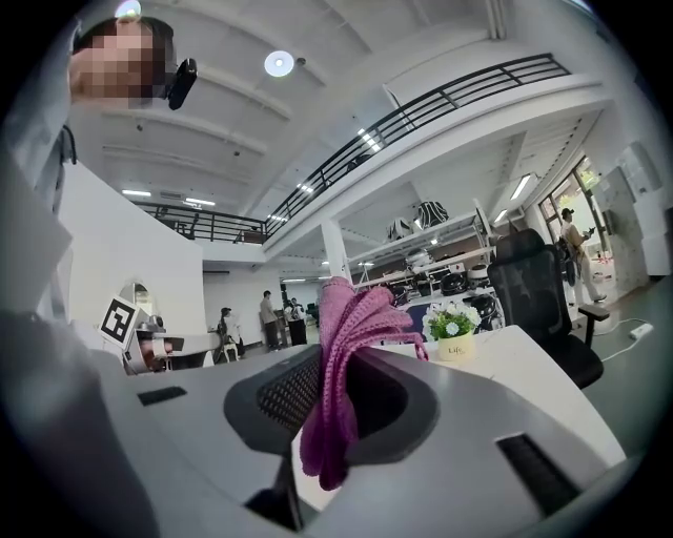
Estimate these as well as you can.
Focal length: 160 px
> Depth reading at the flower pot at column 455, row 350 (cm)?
39 cm
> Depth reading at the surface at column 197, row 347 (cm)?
17 cm
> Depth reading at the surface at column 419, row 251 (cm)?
185 cm
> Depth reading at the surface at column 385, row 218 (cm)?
351 cm
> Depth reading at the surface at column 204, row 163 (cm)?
385 cm
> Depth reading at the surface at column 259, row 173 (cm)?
480 cm
